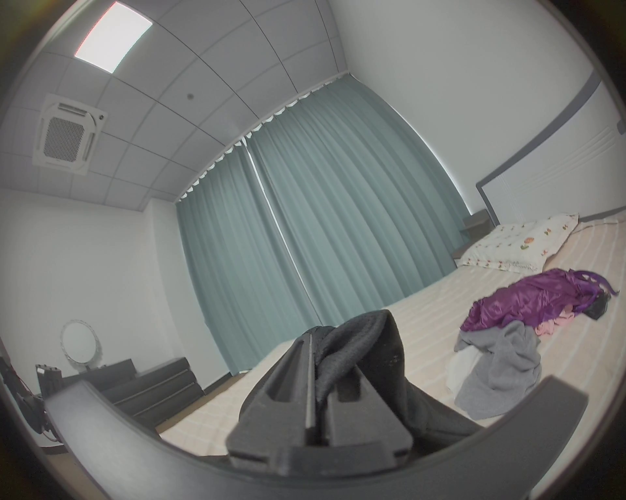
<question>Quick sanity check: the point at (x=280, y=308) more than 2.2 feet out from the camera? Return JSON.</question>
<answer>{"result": true}</answer>
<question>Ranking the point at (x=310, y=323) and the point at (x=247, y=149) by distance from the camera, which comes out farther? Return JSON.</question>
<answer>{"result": "point at (x=247, y=149)"}</answer>
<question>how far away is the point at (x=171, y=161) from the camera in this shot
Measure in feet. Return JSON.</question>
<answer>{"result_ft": 5.5}</answer>
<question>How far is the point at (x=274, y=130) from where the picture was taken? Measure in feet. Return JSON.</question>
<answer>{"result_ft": 5.9}</answer>
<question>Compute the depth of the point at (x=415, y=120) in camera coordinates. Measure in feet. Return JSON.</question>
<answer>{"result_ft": 3.9}</answer>
